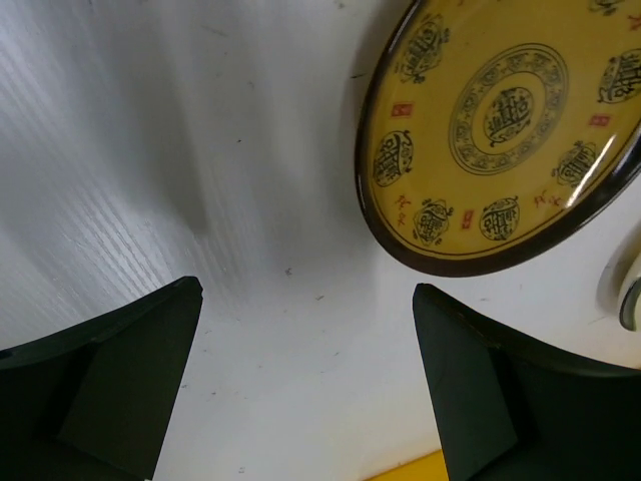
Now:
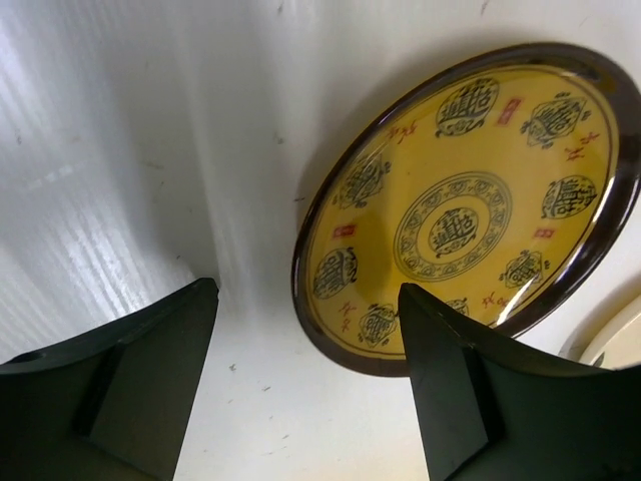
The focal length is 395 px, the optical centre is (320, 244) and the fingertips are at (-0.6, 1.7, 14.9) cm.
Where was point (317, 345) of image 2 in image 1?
[376, 235]
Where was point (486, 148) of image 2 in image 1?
[546, 14]
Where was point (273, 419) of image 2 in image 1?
[328, 332]
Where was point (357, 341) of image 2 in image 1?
[412, 237]
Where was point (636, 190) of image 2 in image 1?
out of view
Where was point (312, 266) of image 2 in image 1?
[372, 147]
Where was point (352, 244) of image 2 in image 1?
[408, 127]
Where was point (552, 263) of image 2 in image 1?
[606, 155]
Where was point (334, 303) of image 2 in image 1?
[390, 193]
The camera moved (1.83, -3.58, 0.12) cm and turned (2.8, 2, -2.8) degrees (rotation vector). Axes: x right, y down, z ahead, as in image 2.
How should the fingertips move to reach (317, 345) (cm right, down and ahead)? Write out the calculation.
Same point in image 1: (376, 235)
Lens distortion: small
Corrected for the turn = (376, 235) rotated by (-2.8, -2, 2.8) degrees = (362, 257)
Parallax in y = 257 - 345 = -88 px
Pixels from centre = 257 - 244 = 13 px
Depth = (focal length * move down - pixels from centre * move ahead) / parallax = (395 * (-3.58) - 13 * 0.12) / (-88) = (-1414.1 - 1.56) / (-88) = -1415.66 / (-88) = 16.1 cm
Right of the camera = (x - centre x) * depth / focal length = (317 - 320) * 16.1 / 395 = -0.1 cm
Down from the camera = (y - centre y) * depth / focal length = (345 - 244) * 16.1 / 395 = 4.1 cm
From the fingertips = (right, down, depth) - fingertips = (-0.1, 4.1, 16.1) - (-0.6, 1.7, 14.9) = (0.5, 2.4, 1.2) cm
If I closed now, would that point be between the fingertips? no
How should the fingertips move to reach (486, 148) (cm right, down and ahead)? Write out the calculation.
Same point in image 1: (546, 14)
Lens distortion: small
Corrected for the turn = (546, 14) rotated by (-2.8, -2, 2.8) degrees = (533, 54)
Parallax in y = 54 - 148 = -94 px
Pixels from centre = 54 - 244 = -190 px
Depth = (focal length * move down - pixels from centre * move ahead) / parallax = (395 * (-3.58) - (-190) * 0.12) / (-94) = (-1414.1 - (-22.8)) / (-94) = -1391.3 / (-94) = 14.8 cm
Right of the camera = (x - centre x) * depth / focal length = (486 - 320) * 14.8 / 395 = 6.2 cm
Down from the camera = (y - centre y) * depth / focal length = (148 - 244) * 14.8 / 395 = -3.6 cm
From the fingertips = (right, down, depth) - fingertips = (6.2, -3.6, 14.8) - (-0.6, 1.7, 14.9) = (6.8, -5.3, -0.1) cm
If I closed now, would that point be between the fingertips? no
